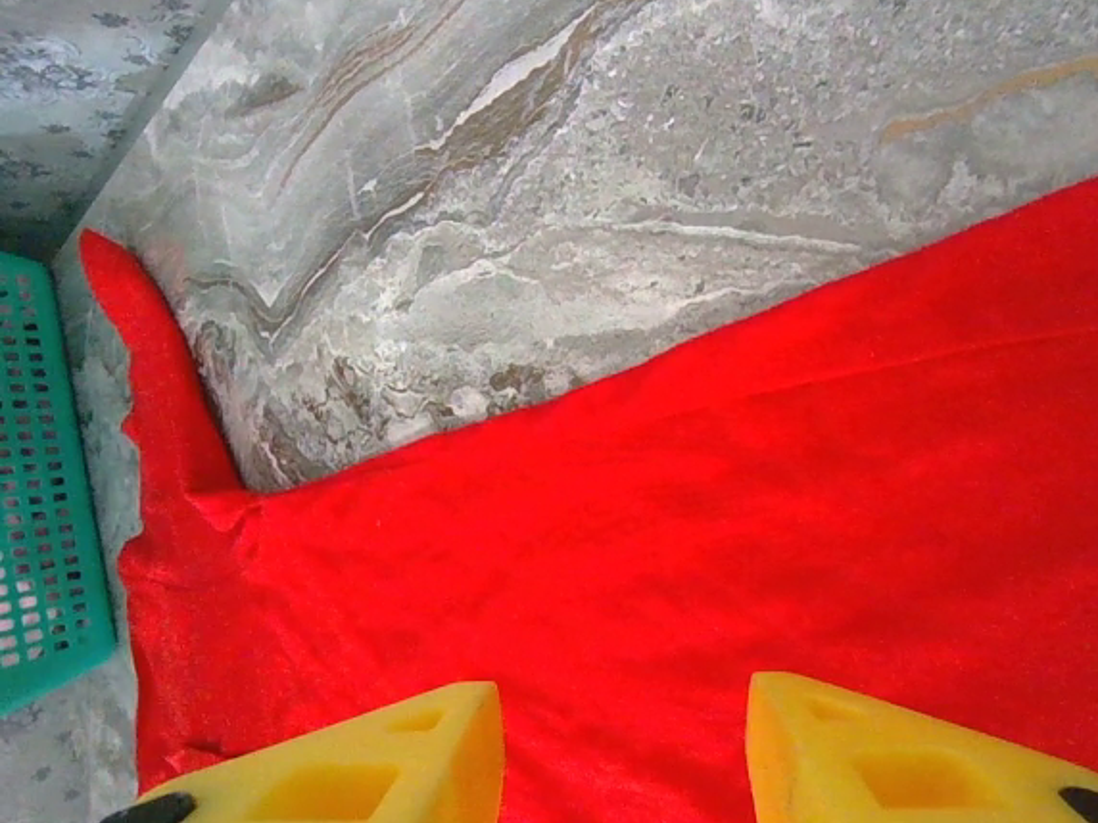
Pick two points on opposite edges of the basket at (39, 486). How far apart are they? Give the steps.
Real span ≈ 24.9 cm
Opposite edges: (58, 311), (58, 685)
Apparent span = 685 - 311 = 374 px
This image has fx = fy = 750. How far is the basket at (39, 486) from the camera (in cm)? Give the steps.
Depth = focal length × real span / apparent span = 750 × 24.9 / 374 = 49.9 cm
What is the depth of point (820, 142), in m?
0.148
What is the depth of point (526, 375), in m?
0.211
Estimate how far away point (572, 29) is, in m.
0.187
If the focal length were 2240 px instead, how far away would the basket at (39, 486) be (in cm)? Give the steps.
Depth = focal length × real span / apparent span = 2240 × 24.9 / 374 = 149.1 cm
